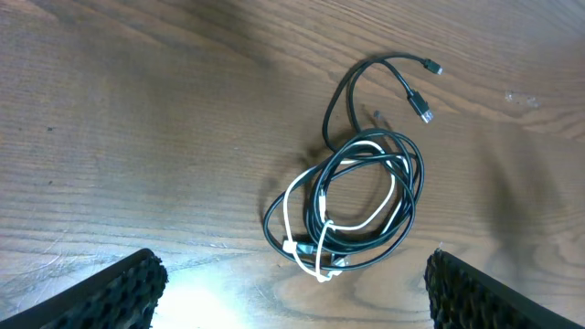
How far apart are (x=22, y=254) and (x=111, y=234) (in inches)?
2.26

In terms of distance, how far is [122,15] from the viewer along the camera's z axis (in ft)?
0.811

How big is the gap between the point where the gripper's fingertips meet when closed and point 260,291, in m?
0.211

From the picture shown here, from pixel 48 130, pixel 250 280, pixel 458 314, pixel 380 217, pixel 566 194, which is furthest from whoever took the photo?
pixel 566 194

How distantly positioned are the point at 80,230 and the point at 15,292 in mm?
56

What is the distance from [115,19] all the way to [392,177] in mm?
298

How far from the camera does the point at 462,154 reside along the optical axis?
0.401 metres

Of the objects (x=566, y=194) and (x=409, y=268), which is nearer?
(x=409, y=268)

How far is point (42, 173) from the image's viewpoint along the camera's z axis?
222mm

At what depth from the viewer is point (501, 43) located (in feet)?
1.458

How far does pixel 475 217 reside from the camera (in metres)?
0.408

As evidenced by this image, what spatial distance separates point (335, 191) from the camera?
1.054 feet

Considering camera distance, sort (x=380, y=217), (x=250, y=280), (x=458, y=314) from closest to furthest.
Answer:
(x=458, y=314)
(x=250, y=280)
(x=380, y=217)

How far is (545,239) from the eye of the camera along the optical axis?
470mm

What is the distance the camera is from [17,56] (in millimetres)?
219

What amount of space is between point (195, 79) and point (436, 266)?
24.7 centimetres

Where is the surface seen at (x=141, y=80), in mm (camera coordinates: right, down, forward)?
(-131, -72, 251)

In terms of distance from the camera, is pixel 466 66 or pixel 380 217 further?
pixel 466 66

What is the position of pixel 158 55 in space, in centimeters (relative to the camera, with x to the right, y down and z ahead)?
(-11.8, -9.6, 25.7)

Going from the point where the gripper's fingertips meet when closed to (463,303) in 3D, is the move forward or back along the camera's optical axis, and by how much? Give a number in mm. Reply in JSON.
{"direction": "back", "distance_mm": 19}

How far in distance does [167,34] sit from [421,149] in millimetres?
309

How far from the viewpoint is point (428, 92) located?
38.0cm

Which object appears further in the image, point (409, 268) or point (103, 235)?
point (409, 268)

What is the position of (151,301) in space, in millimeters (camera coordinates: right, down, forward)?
(-43, 41, 88)

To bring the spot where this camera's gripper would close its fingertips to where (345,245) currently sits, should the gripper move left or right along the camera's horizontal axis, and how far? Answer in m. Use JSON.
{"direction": "right", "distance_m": 0.051}

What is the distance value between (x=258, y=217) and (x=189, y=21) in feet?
0.630

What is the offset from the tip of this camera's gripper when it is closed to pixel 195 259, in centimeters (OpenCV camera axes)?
(-8.7, 5.0, 16.7)
